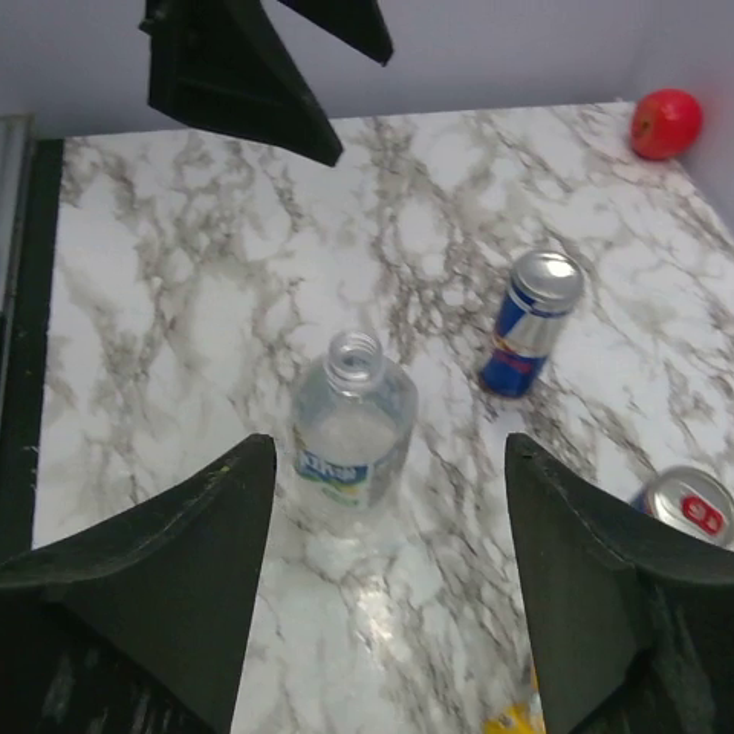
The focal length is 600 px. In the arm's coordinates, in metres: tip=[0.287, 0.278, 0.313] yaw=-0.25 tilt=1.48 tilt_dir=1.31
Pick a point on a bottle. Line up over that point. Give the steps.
Bottle: at (355, 401)
Where the gripper would land: (345, 659)
Gap right in the image ≈ -0.006 m
Gap up in the image ≈ 0.092 m
Image right, in the arm's axes = (cos(yaw), sin(yaw)) = (cos(-0.25), sin(-0.25)) = (0.969, -0.247)
Image up, in the arm's axes = (-sin(yaw), cos(yaw)) = (0.247, 0.969)
Move = gap right × image right + gap up × image up = -0.006 × (0.969, -0.247) + 0.092 × (0.247, 0.969) = (0.017, 0.091) m
Goal = tip + move = (0.287, 0.278) + (0.017, 0.091) = (0.304, 0.369) m
Distance to move = √(0.017² + 0.091²) = 0.093 m
Lined up already (within 0.02 m)? 0.093 ≥ 0.02, so no
